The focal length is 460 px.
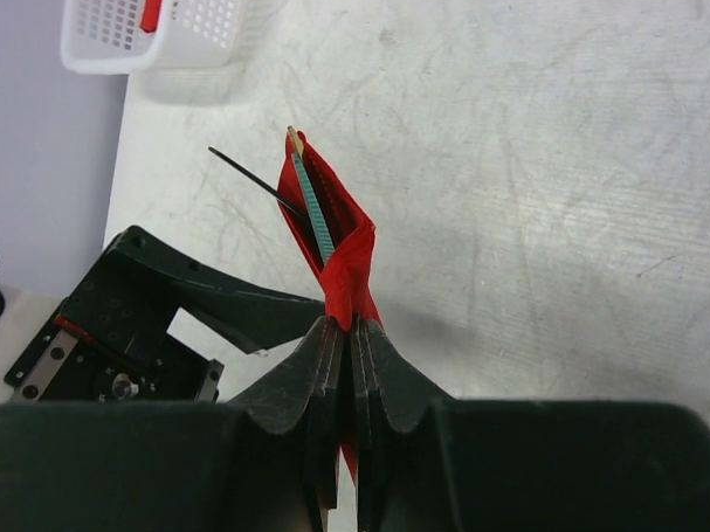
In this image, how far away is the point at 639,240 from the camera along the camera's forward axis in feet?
0.89

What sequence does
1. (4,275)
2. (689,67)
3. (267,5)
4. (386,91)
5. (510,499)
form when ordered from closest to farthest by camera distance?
(510,499)
(689,67)
(386,91)
(267,5)
(4,275)

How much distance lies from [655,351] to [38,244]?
77.6cm

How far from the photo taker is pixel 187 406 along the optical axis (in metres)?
0.03

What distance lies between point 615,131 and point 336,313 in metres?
0.24

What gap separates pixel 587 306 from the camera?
0.29 metres

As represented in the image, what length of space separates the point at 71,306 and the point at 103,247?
0.59 meters

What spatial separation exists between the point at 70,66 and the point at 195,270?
465 millimetres

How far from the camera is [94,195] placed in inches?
28.46

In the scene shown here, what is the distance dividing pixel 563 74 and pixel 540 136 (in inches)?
1.62

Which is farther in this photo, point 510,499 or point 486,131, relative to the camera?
point 486,131

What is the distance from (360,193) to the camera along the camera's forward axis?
1.315 ft

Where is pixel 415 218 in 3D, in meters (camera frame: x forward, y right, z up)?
(0.366, 0.048, 0.038)

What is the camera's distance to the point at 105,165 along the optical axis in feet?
2.38

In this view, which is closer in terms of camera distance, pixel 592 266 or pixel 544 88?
pixel 592 266

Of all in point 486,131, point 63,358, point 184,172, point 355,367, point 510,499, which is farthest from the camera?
point 184,172

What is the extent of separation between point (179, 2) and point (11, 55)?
0.33m

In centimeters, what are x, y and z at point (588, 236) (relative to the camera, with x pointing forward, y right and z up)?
(28.8, 14.6, 1.8)

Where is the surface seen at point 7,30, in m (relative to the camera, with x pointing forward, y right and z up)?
(0.588, -0.455, 0.308)

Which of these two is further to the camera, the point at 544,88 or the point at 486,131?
the point at 486,131

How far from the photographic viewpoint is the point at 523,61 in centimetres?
31.6

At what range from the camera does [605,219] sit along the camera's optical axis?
11.10 inches

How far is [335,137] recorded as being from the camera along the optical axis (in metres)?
0.42
